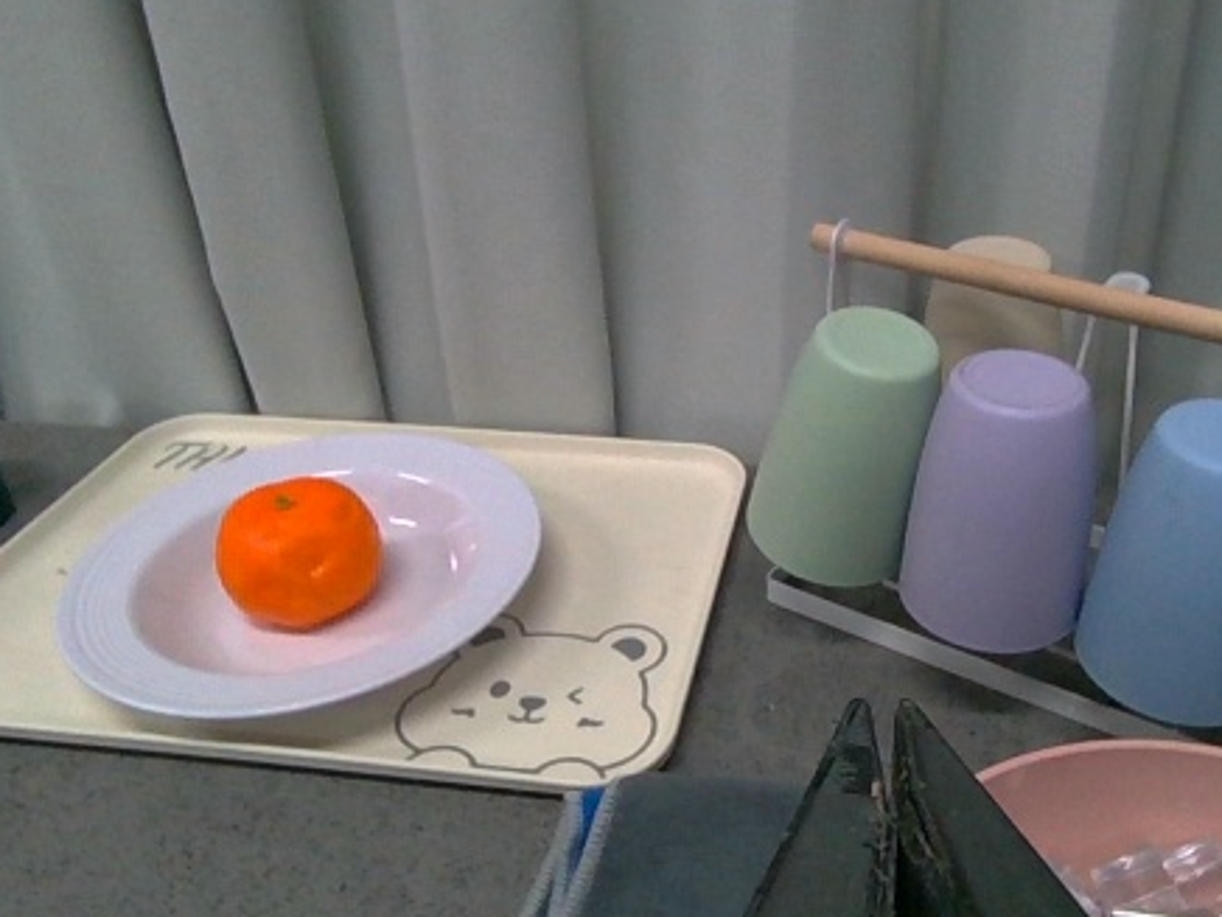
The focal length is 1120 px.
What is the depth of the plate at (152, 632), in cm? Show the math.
Real span ≈ 22.3 cm
Edges: (66, 652), (531, 497)
Span in the image = √((531 − 66)² + (652 − 497)²) = 490 px
Distance = focal length × real span ÷ span in the image = 1120 × 22.3 ÷ 490 = 51.0 cm
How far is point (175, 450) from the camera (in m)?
0.697
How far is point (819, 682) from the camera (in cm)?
52.2
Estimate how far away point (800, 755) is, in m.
0.482
